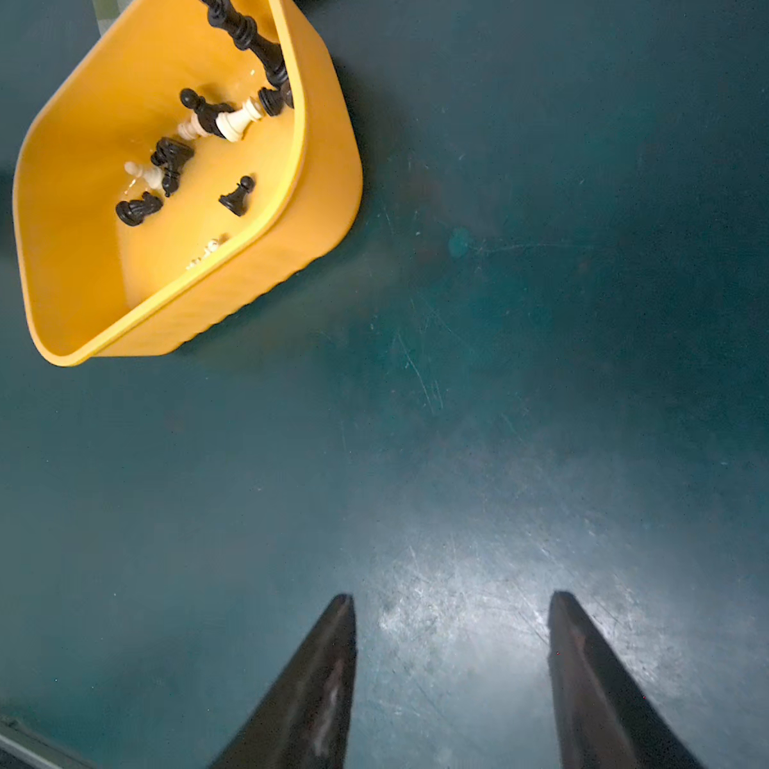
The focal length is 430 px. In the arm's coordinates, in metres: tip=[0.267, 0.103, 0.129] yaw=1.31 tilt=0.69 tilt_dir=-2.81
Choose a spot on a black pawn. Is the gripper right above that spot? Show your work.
Black pawn: pixel (133, 209)
Going straight down, the gripper lands at: (550, 514)
Gap right in the picture ~ -0.304 m
Gap up in the picture ~ 0.189 m
Picture right, in the arm's axes = (cos(yaw), sin(yaw)) = (cos(1.31), sin(1.31)) = (0.258, 0.966)
Picture up, in the arm's axes = (-sin(yaw), cos(yaw)) = (-0.966, 0.258)
Move = gap right * picture right + gap up * picture up = -0.304 * (0.258, 0.966) + 0.189 * (-0.966, 0.258) = (-0.261, -0.245) m
Goal = tip + move = (0.267, 0.103) + (-0.261, -0.245) = (0.006, -0.142) m
Distance to move = sqrt((-0.261)**2 + (-0.245)**2) = 0.358 m
Lined up (within 0.02 m)? 0.358 >= 0.02, so no
